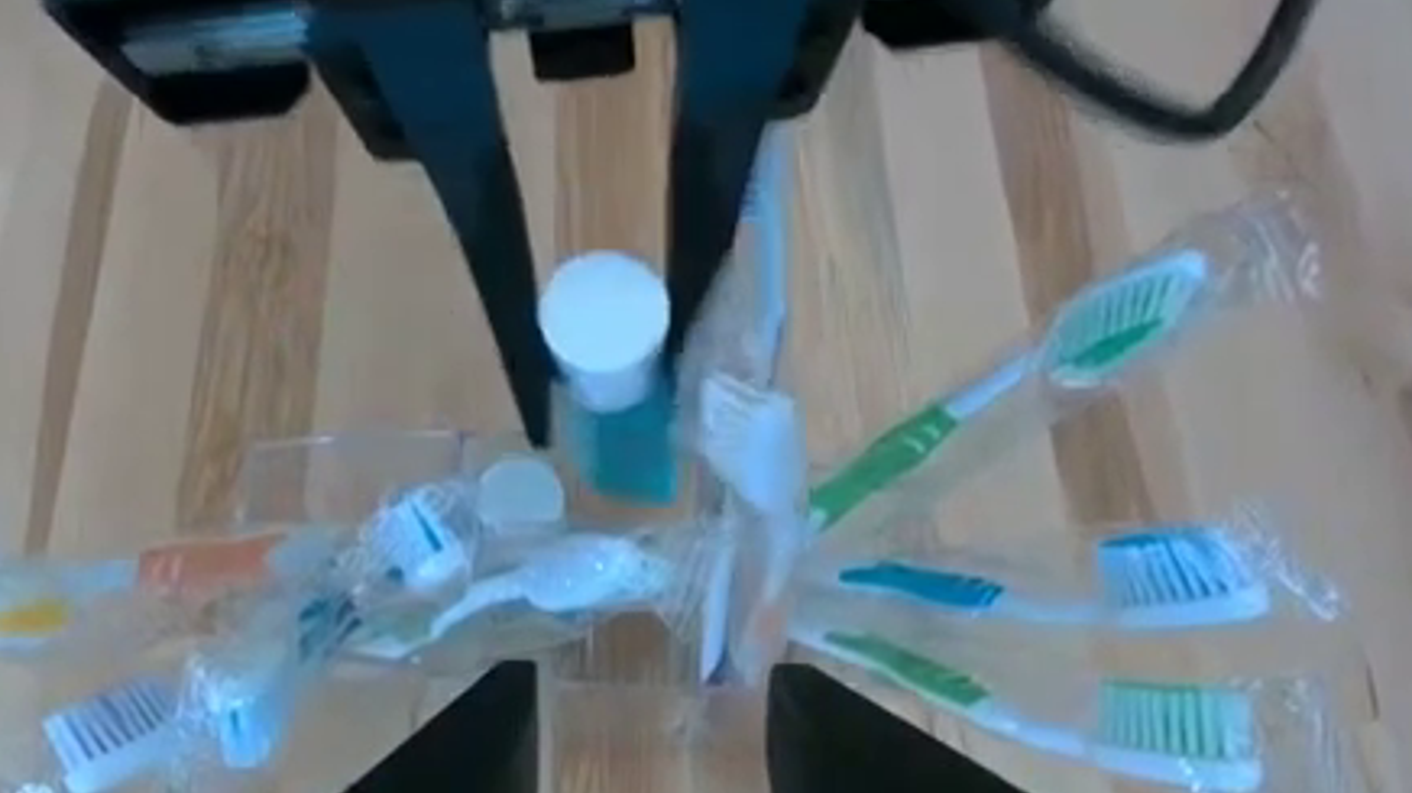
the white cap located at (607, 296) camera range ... 0.176 metres.
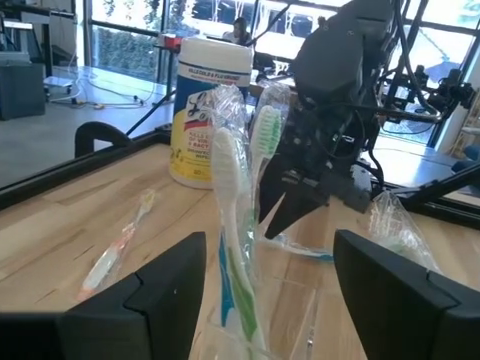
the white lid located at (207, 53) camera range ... 0.429 metres.
